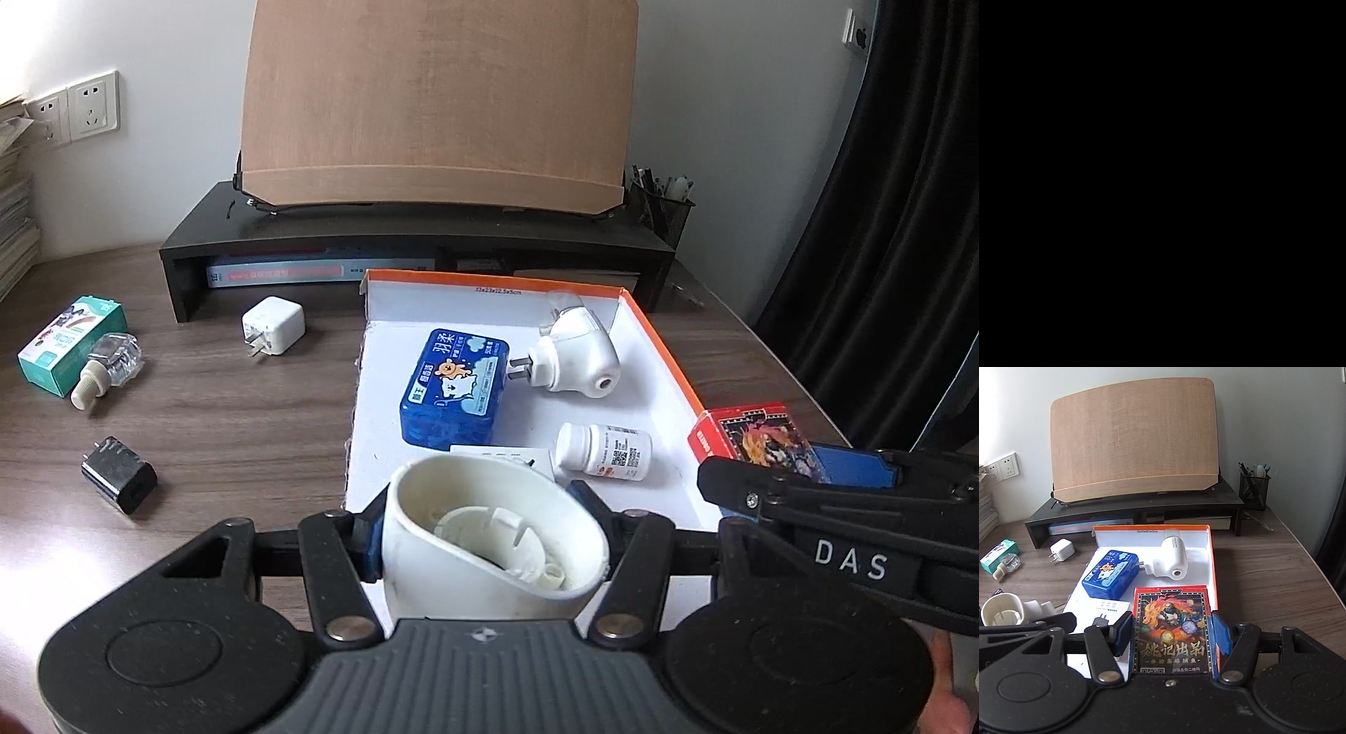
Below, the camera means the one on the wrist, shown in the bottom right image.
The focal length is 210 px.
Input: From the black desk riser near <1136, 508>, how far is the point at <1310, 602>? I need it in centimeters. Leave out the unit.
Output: 36.0
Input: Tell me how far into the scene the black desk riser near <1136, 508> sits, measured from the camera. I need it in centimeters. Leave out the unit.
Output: 40.7
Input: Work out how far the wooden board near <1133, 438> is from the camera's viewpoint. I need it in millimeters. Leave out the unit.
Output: 414
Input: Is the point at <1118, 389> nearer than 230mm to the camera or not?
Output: no
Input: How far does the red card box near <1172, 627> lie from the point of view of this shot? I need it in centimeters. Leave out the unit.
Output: 12.6
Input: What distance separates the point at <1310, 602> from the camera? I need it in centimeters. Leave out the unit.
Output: 26.9
